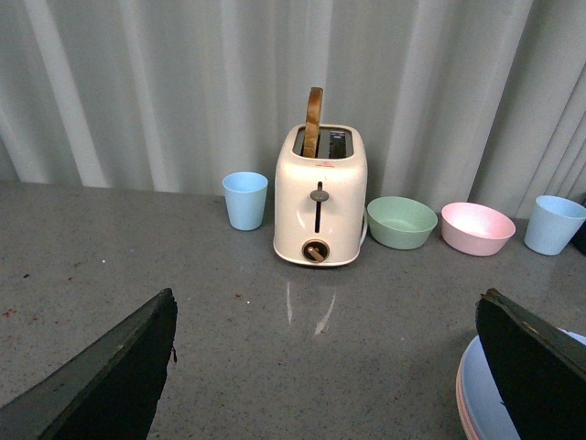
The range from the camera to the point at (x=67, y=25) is 605 mm.
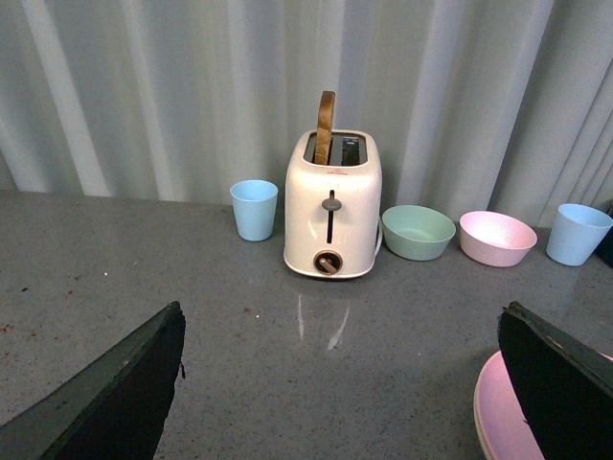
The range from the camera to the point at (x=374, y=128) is 678 mm.
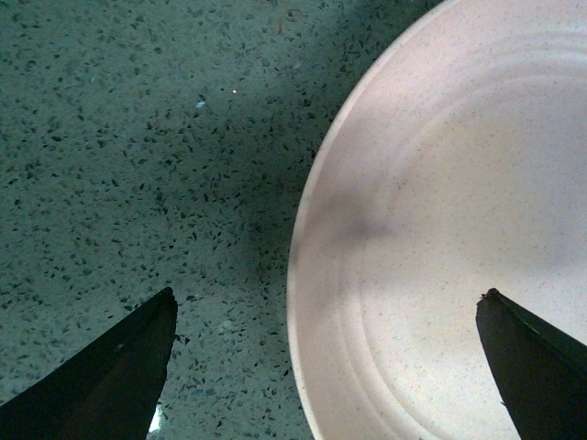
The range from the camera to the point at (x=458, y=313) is 143 mm.
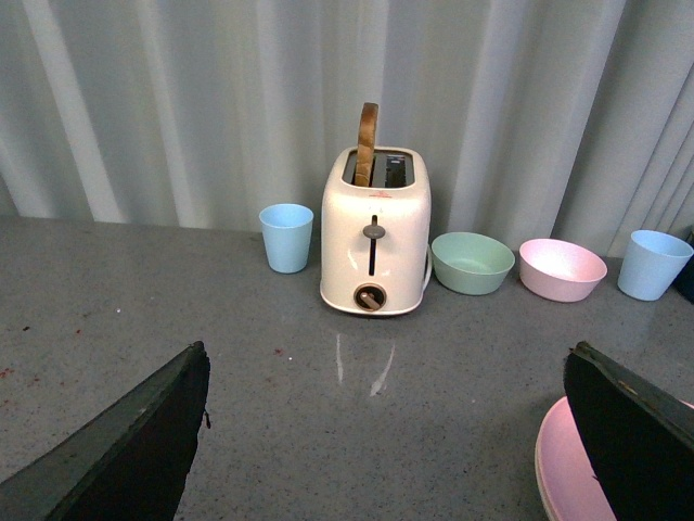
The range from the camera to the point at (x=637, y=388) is 81 mm.
